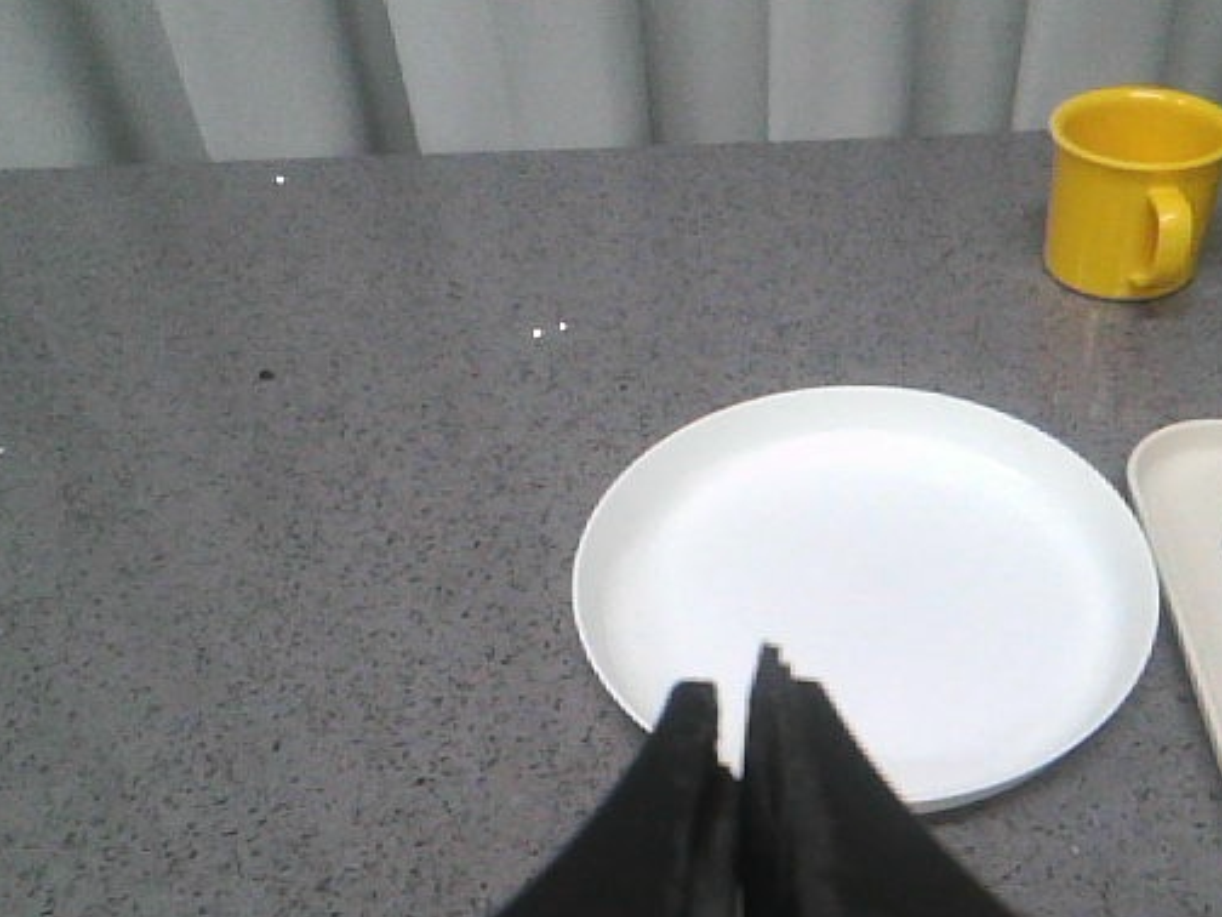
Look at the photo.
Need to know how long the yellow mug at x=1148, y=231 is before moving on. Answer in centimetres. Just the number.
9.5
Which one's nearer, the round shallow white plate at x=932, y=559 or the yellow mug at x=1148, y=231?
round shallow white plate
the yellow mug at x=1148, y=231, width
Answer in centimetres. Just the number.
6.5
